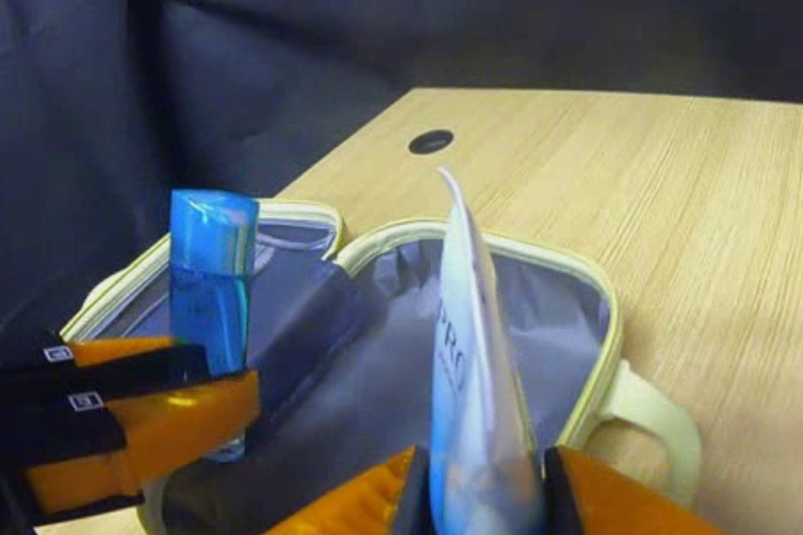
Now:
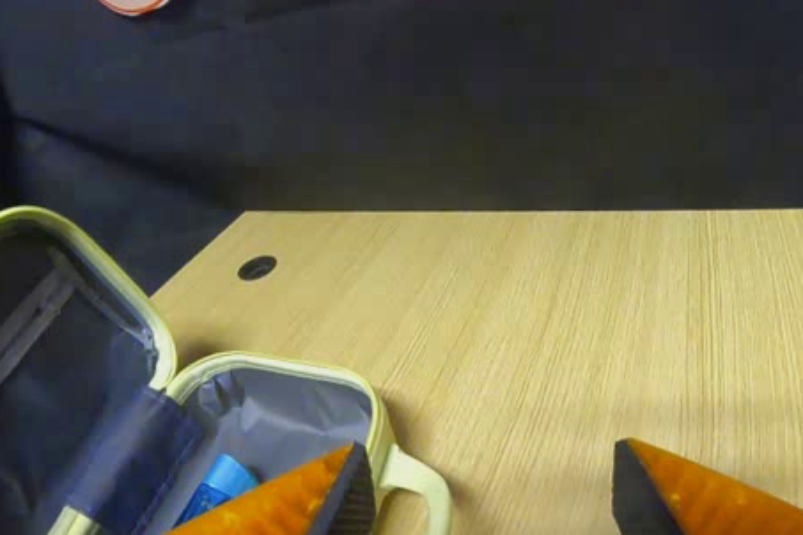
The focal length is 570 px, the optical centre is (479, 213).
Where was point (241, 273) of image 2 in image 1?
[413, 147]
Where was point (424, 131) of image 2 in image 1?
[643, 2]
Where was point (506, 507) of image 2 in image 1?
[743, 433]
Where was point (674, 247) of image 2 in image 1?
out of view
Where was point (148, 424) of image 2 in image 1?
[309, 300]
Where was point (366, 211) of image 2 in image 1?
[561, 91]
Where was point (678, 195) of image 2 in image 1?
out of view
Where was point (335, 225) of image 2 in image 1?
[525, 104]
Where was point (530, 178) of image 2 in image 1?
[754, 63]
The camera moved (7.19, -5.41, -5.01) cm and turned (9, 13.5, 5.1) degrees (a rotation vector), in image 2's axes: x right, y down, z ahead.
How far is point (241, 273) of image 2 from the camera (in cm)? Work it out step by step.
Same point in image 1: (413, 147)
Lens distortion: too large to triangulate
Depth: about 65.1 cm
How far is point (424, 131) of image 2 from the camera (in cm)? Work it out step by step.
Same point in image 1: (643, 2)
Lens distortion: too large to triangulate
Depth: about 57.7 cm
